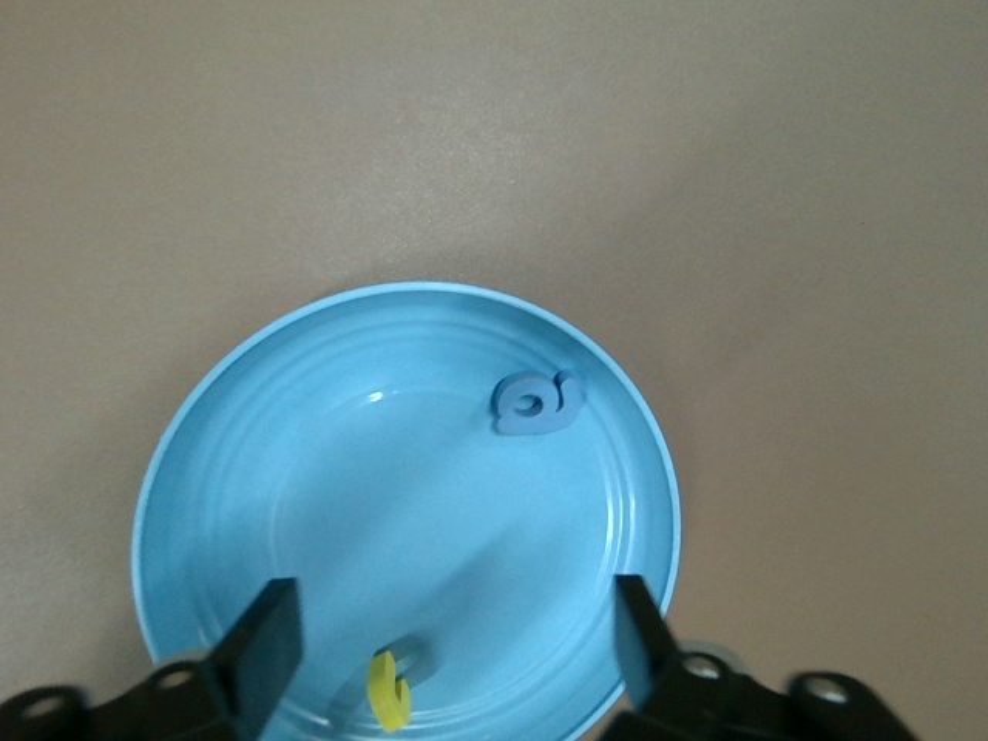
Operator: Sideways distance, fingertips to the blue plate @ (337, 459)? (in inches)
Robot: Around 2.0 in to the left.
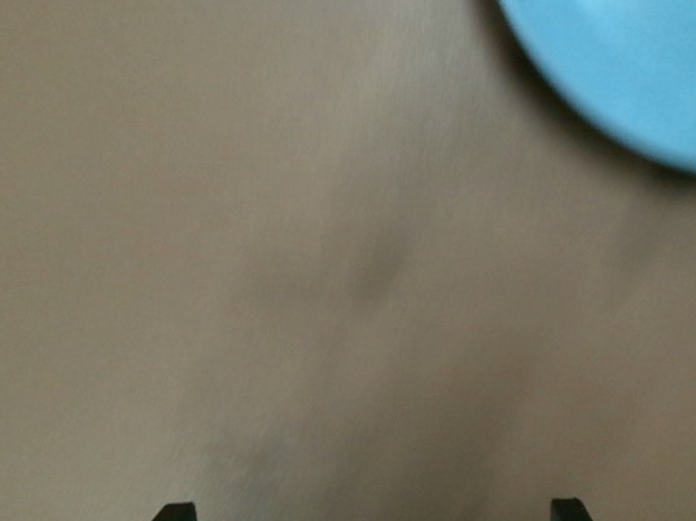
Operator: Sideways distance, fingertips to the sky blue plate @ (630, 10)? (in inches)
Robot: Around 3.5 in to the right.
